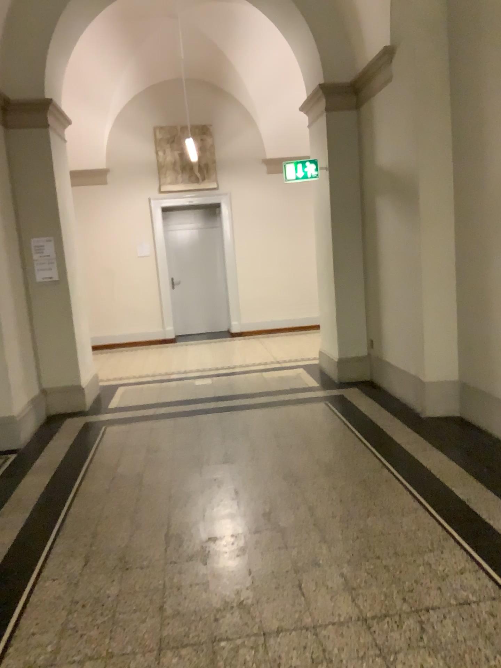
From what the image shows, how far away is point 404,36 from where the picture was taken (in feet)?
14.5

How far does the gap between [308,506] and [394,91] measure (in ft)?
11.2

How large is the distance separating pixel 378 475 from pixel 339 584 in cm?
116

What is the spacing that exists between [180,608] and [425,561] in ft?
3.66

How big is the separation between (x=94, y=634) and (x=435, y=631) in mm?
1329

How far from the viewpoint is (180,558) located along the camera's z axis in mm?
2725

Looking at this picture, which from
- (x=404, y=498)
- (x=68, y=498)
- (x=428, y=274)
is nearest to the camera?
(x=404, y=498)

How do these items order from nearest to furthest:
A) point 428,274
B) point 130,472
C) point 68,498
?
point 68,498 → point 130,472 → point 428,274

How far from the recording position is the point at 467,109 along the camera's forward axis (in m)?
3.96

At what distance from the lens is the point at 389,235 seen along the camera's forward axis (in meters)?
4.91

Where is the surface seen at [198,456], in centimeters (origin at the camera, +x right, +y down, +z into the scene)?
(-37, 94, 404)

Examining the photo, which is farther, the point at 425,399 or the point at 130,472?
the point at 425,399

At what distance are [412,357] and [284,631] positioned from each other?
118 inches

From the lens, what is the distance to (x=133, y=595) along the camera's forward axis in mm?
2463

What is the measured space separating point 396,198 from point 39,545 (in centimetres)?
370

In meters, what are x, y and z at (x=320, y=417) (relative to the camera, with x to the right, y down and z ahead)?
(0.60, 0.76, 4.71)

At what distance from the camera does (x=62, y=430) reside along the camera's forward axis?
15.8ft

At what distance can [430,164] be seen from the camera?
170 inches

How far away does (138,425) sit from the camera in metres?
4.84

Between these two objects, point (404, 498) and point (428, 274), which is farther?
point (428, 274)

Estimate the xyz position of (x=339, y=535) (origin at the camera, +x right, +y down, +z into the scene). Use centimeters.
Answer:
(45, 105, 283)

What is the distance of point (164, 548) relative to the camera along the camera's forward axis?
283 cm

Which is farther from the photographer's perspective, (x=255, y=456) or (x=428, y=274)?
(x=428, y=274)
